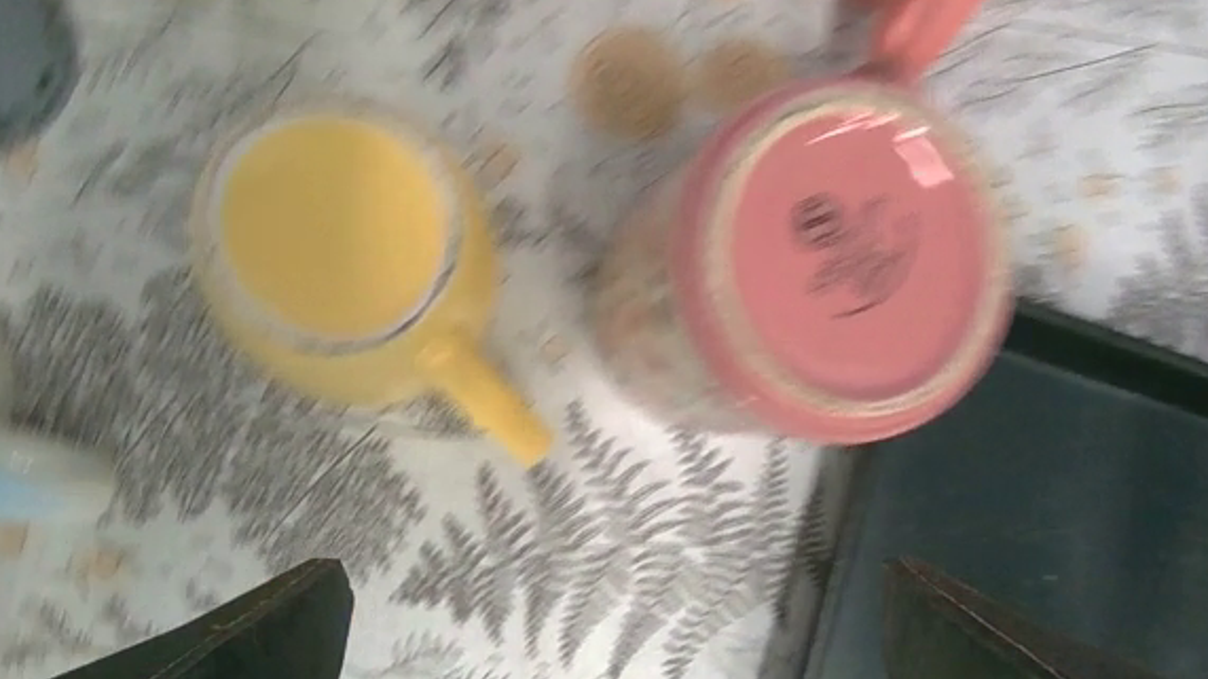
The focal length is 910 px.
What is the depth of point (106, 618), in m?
0.29
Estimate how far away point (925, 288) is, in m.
0.21
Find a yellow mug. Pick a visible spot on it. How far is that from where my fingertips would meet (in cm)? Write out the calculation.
Where the fingertips would meet: pixel (617, 566), depth ≈ 14.9 cm
Yellow mug: pixel (348, 282), depth ≈ 19.8 cm
Forward = object depth − fingertip depth = 19.8 − 14.9 = 4.9 cm
Right of the fingertips ≈ -5.9 cm
Down from the fingertips ≈ -5.6 cm
Straight-line distance = √(forward² + right² + down²) = √(4.9² + (-5.9)² + (-5.6)²) = 9.5 cm
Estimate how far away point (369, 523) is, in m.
0.30
